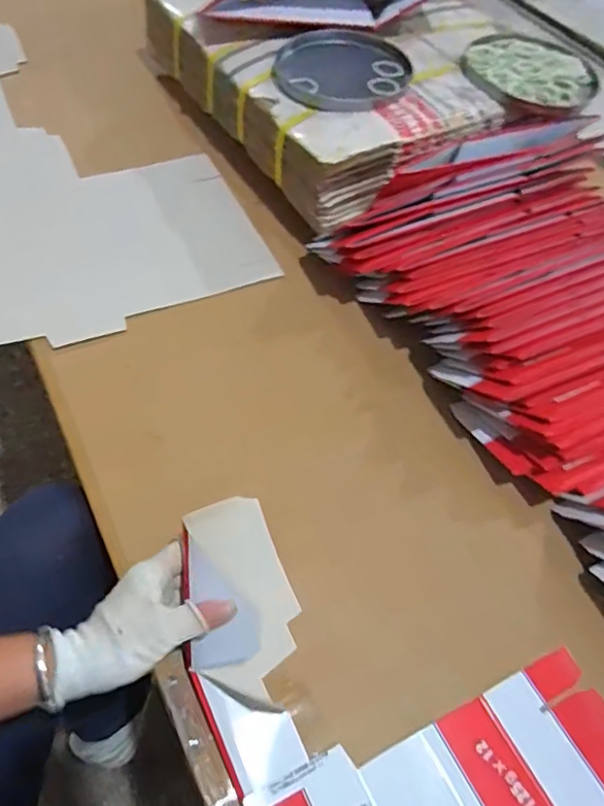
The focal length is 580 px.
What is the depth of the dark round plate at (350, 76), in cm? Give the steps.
Edges: (271, 71), (413, 71)
True span ≈ 17.6 cm
Apparent span = 413 - 271 = 142 px
Distance from the camera = focal length * true span / apparent span = 580 * 17.6 / 142 = 71.9 cm
